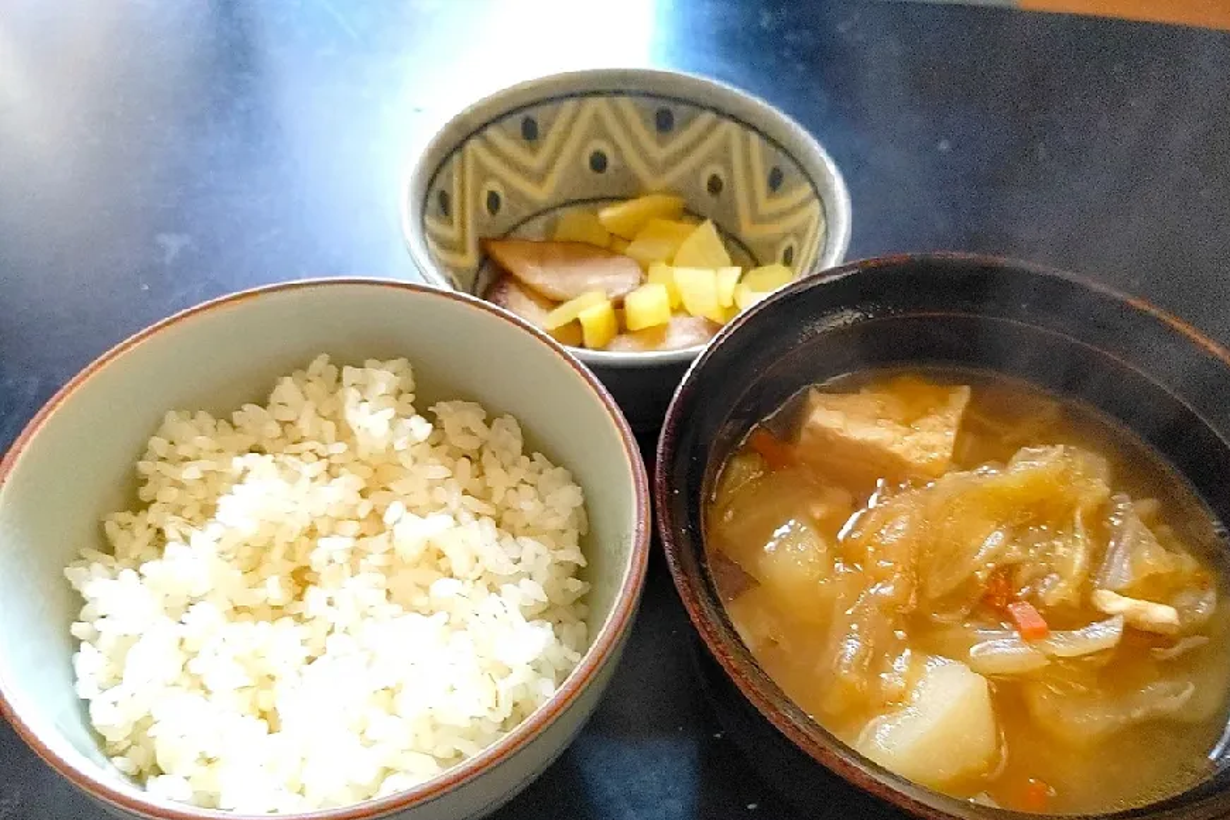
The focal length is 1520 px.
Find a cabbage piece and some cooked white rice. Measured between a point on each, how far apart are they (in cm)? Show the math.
Cabbage piece: pixel (1017, 524), depth: about 29.1 cm
Cooked white rice: pixel (329, 594), depth: about 27.5 cm
Gap across the image: about 12.8 cm
Depth gap = 29.1 - 27.5 = 1.6 cm
Total distance = sqrt(gap across the image^2 + depth gap^2) = sqrt(12.8^2 + 1.6^2) = 12.9 cm
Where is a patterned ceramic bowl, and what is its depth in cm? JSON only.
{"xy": [616, 164], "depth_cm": 35.8}
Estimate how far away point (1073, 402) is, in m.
0.309
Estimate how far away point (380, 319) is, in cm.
29.1
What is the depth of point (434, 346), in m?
0.294
